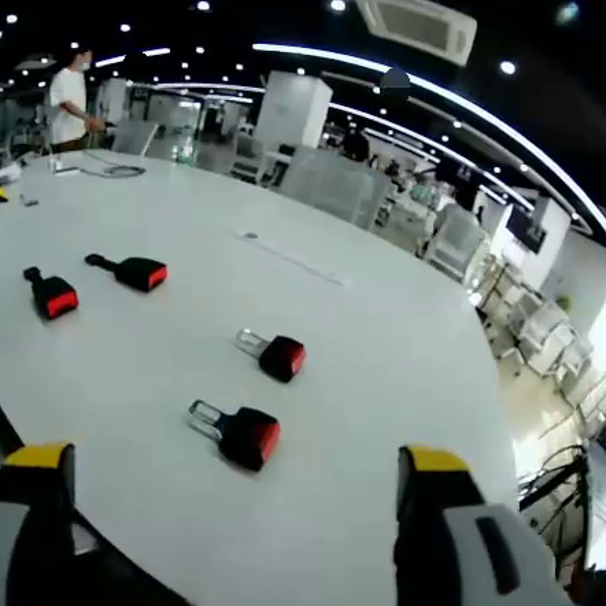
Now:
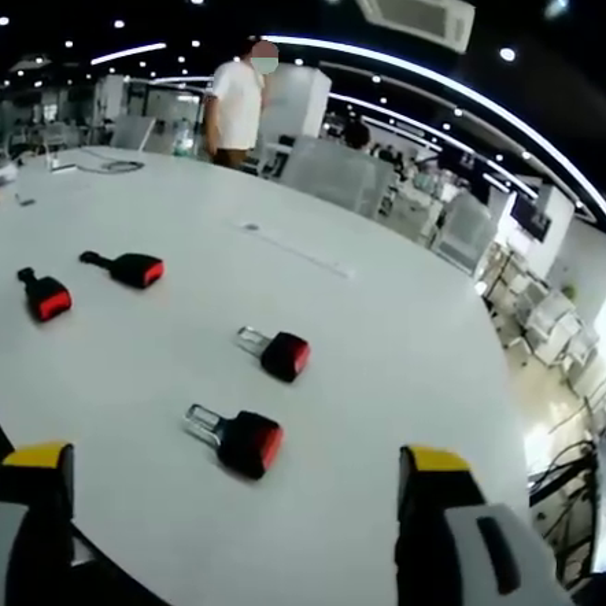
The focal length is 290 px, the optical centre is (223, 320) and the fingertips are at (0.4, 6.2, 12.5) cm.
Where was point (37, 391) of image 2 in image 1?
[44, 386]
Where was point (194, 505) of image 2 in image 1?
[196, 496]
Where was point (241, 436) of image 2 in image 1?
[241, 431]
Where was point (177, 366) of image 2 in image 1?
[180, 366]
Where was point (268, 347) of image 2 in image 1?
[266, 349]
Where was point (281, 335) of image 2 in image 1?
[279, 338]
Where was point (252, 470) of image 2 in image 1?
[253, 463]
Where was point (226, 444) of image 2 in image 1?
[227, 439]
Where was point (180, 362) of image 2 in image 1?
[182, 362]
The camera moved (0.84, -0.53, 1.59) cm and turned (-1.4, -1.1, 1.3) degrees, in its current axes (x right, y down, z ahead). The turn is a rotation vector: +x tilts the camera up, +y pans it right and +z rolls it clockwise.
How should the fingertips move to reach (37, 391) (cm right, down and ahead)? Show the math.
In image 1: (44, 386)
Lens distortion: too large to triangulate
Depth ~ 24.7 cm
Right of the camera ~ -19.0 cm
Down from the camera ~ 7.3 cm
From the fingertips = (right, down, depth) - fingertips = (-19.0, 7.3, 24.7) - (0.4, 6.2, 12.5) = (-19.4, 1.1, 12.2) cm
Would closing now pinch that exact spot? no
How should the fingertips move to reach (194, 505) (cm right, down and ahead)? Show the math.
In image 1: (196, 496)
Lens distortion: too large to triangulate
Depth ~ 19.8 cm
Right of the camera ~ -2.4 cm
Down from the camera ~ 14.8 cm
From the fingertips = (right, down, depth) - fingertips = (-2.4, 14.8, 19.8) - (0.4, 6.2, 12.5) = (-2.8, 8.6, 7.3) cm
Would closing now pinch that exact spot? no
